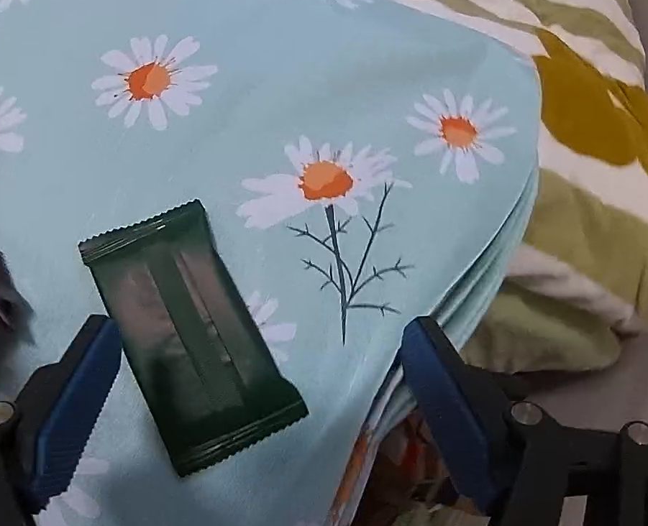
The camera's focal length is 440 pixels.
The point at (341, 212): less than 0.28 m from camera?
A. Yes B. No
A. Yes
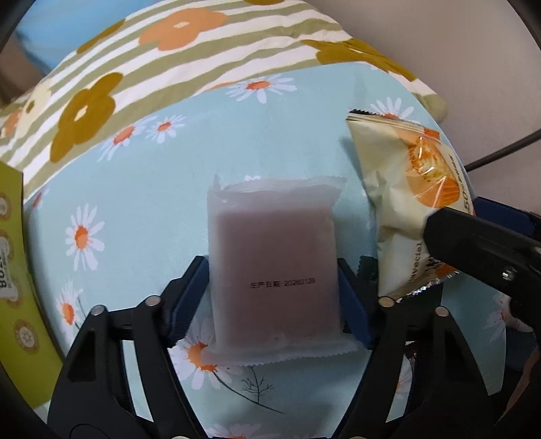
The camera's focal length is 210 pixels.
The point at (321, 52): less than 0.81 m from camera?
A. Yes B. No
A. Yes
